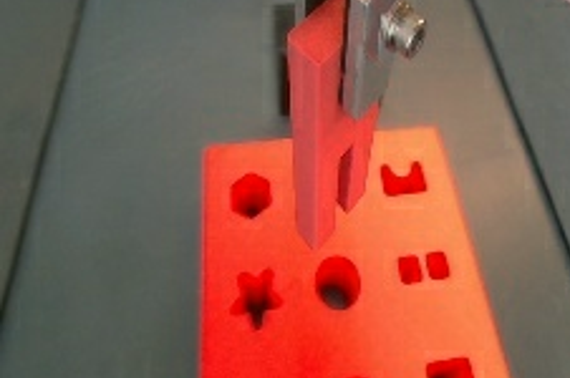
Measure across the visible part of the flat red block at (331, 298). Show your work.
Physical size ≈ 23.0 cm
Edges: (203, 298), (488, 298)
Size in the image = 488 - 203 = 285 px
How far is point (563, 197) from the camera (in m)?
0.420
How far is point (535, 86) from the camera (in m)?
0.474
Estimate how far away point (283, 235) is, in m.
0.333
